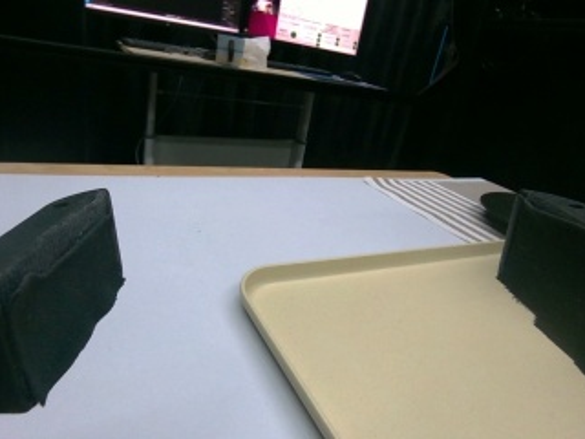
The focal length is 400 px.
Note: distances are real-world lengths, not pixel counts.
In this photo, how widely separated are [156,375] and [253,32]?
4.610 ft

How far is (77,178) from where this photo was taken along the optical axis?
16.70 inches

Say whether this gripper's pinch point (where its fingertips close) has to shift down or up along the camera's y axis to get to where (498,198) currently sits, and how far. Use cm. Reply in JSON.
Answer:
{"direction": "up", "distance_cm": 3.1}

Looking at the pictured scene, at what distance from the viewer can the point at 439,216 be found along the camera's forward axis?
52.1 cm

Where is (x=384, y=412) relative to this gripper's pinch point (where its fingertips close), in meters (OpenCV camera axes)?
(0.041, 0.098, 0.095)

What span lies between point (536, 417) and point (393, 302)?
11.1cm

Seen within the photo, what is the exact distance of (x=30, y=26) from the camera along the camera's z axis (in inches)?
50.91

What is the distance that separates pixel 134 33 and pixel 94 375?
4.912 ft

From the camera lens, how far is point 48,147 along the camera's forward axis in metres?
1.579

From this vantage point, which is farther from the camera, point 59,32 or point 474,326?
point 59,32

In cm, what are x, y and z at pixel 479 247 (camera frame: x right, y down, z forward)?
(19.6, 3.0, 41.9)

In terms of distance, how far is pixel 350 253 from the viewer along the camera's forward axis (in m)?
0.375

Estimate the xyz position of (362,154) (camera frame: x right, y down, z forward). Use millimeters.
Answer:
(354, -328, 2015)

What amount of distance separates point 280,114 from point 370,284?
1664mm

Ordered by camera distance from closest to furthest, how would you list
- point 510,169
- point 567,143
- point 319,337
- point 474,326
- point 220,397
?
1. point 220,397
2. point 319,337
3. point 474,326
4. point 567,143
5. point 510,169

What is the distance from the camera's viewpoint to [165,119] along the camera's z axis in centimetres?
178.3

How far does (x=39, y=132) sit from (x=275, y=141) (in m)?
0.966

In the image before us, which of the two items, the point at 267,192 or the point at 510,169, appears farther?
the point at 510,169

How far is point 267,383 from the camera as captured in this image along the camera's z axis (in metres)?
0.215

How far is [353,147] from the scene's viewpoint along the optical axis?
198.5cm

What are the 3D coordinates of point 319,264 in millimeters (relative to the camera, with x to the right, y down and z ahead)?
(21, 36, 318)

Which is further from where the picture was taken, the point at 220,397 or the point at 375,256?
the point at 375,256

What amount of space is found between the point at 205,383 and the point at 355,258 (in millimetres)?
171

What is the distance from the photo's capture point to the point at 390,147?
2028 millimetres

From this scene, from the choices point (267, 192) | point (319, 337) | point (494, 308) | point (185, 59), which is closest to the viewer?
point (319, 337)

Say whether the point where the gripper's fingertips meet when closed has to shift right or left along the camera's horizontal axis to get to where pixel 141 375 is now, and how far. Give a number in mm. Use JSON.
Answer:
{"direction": "left", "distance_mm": 85}

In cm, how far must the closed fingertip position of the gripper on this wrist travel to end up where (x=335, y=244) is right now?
28.0
